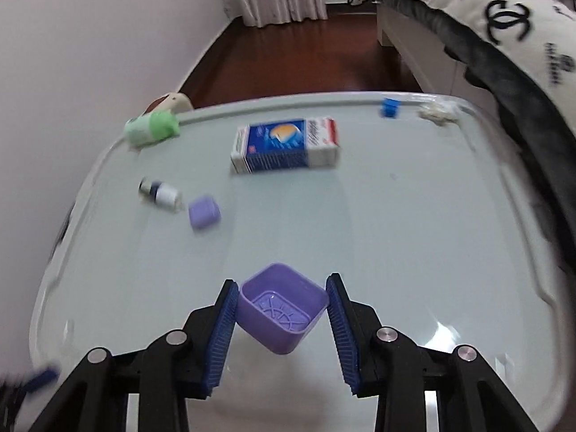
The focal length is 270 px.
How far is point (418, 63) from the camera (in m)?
0.74
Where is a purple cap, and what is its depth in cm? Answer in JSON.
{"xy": [204, 212], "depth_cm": 28.0}
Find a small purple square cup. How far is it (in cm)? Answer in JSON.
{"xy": [282, 305], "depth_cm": 11.0}
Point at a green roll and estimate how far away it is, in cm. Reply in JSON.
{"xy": [150, 128], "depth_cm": 35.8}
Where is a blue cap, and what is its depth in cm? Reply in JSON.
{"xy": [389, 108], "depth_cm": 31.7}
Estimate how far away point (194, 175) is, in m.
0.33
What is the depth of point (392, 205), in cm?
25.8
